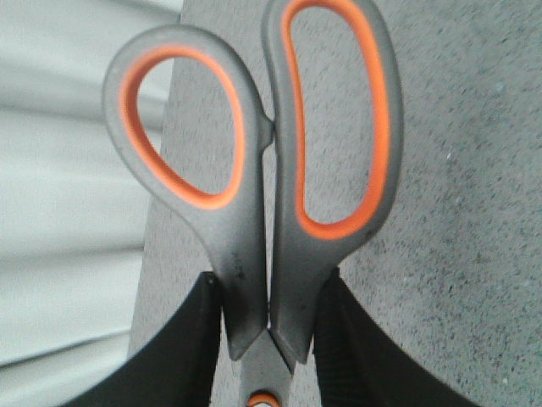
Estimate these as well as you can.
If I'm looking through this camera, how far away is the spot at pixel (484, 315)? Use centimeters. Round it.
Around 32 centimeters

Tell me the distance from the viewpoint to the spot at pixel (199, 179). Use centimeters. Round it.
Around 50 centimeters

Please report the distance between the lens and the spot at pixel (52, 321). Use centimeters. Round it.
Around 46 centimeters

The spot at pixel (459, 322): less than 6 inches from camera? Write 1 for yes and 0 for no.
0

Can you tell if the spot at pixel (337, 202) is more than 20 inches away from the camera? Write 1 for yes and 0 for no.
0

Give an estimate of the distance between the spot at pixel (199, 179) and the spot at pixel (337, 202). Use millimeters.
Around 185 millimeters

